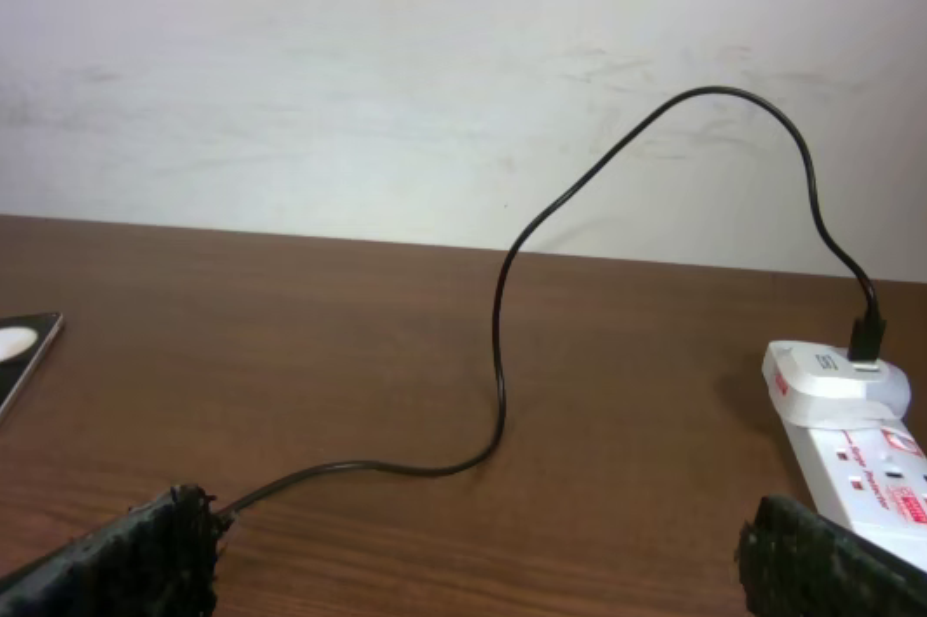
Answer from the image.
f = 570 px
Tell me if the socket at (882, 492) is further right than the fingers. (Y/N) Y
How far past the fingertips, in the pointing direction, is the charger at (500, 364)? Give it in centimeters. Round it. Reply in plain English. The gripper's remaining advance to be level with the charger at (500, 364) is 30 cm.
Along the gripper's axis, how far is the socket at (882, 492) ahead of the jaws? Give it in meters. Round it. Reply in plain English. Along where the gripper points, the separation between its tips and the socket at (882, 492) is 0.16 m.
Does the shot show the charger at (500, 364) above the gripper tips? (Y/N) Y.
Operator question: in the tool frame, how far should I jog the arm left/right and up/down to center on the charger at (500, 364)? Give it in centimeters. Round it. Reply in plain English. To center the charger at (500, 364) on the tool axis, the gripper moves 1 cm to the right and 14 cm down.
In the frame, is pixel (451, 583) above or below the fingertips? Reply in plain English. Pixel (451, 583) appears below the fingertips in the frame.
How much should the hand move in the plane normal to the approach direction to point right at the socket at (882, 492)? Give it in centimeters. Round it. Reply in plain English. The alignment correction needed for the socket at (882, 492) in the end effector's frame is 21 cm to the right and 14 cm down.
